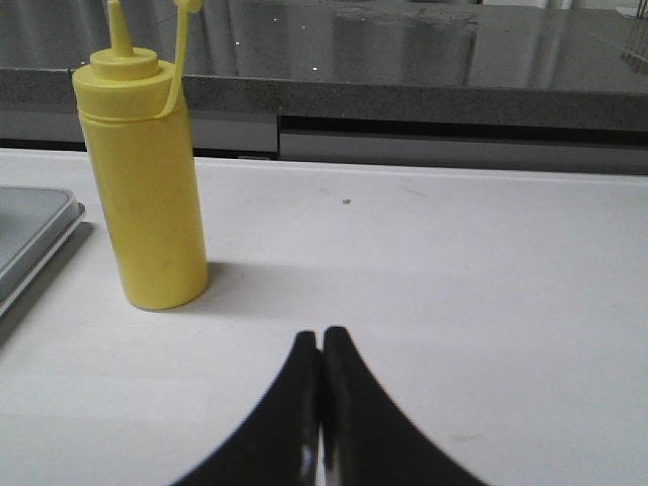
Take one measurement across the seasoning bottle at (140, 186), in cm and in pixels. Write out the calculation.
True span ≈ 17.5 cm
Edges: (137, 47), (143, 308)
Apparent span = √((143 - 137)² + (308 - 47)²) = 261 px
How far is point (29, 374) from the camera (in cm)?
31.0
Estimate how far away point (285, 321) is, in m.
0.36
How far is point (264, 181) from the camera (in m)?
0.54
